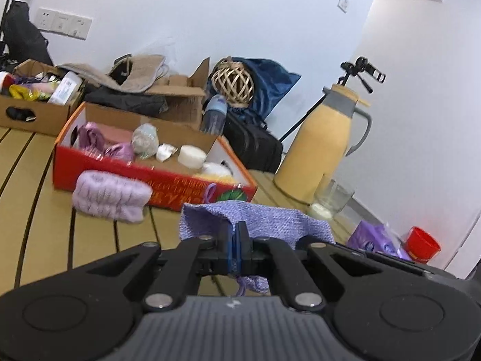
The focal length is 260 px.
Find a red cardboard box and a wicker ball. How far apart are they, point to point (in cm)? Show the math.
Red cardboard box: pixel (174, 184), depth ≈ 36.2 cm
Wicker ball: pixel (231, 79), depth ≈ 101.9 cm
Gap across the image ≈ 38.4 cm
Depth gap = 101.9 - 36.2 = 65.7 cm
Straight-line distance = sqrt(gap across the image^2 + depth gap^2) = sqrt(38.4^2 + 65.7^2) = 76.1 cm
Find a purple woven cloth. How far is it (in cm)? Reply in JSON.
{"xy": [225, 210], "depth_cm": 14.9}
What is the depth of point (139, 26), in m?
0.87
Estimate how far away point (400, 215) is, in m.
1.77
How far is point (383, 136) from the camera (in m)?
1.97
